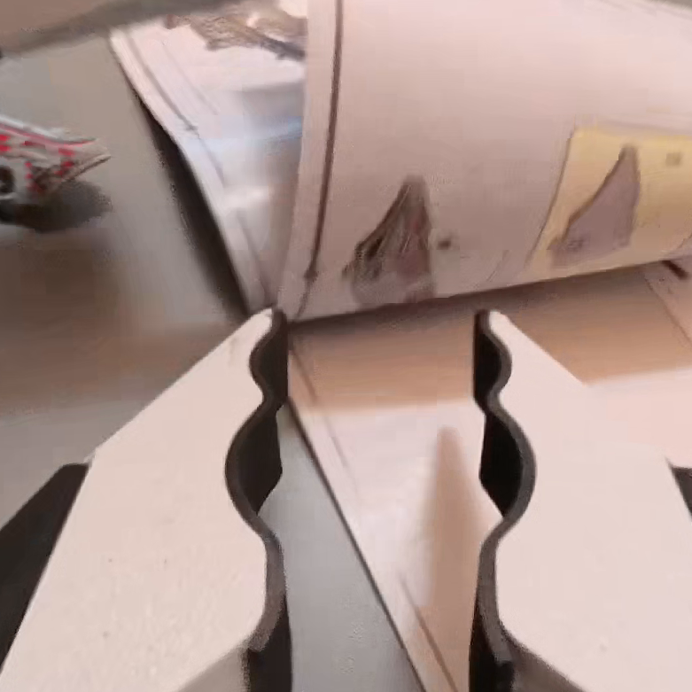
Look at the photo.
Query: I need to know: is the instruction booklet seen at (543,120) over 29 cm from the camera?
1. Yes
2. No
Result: 2.
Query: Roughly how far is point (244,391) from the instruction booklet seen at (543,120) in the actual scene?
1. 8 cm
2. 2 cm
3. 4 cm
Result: 1.
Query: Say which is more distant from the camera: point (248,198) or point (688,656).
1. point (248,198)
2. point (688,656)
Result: 1.
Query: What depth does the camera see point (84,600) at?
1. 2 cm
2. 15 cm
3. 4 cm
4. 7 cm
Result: 4.
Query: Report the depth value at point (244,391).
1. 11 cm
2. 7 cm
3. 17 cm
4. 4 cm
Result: 1.
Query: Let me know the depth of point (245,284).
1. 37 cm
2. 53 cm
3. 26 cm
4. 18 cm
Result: 4.
